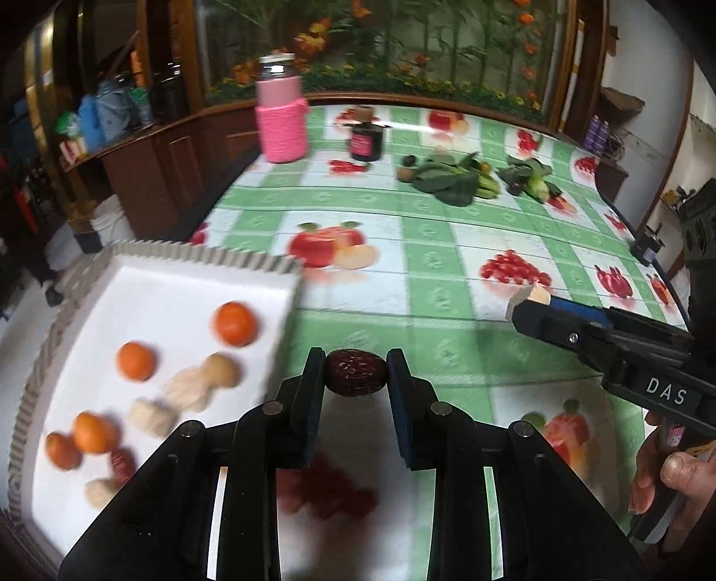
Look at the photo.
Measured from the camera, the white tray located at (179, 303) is 8in away.
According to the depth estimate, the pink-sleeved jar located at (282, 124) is 14in from the camera.
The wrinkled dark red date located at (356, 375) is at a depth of 4in.
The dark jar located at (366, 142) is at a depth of 15in.
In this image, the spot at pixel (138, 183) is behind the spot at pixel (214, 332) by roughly 33in.
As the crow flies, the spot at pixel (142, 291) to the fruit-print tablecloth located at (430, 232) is 12in.
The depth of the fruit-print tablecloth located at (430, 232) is 12in.
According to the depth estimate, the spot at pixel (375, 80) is 38in from the camera.
